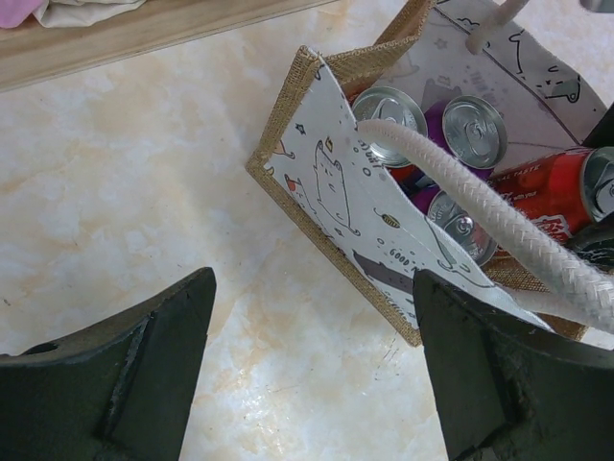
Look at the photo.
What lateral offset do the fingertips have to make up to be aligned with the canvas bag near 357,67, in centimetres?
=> Around 2 cm right.
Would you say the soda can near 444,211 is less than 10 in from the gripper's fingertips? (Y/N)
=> Y
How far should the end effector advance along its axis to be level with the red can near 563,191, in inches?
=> 3 in from the fingertips.
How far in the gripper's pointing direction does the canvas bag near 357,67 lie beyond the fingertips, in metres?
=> The canvas bag near 357,67 is 0.11 m ahead.
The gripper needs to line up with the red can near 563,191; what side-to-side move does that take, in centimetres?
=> 14 cm right, approximately.
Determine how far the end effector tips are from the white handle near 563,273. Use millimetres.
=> Close to 84 mm.
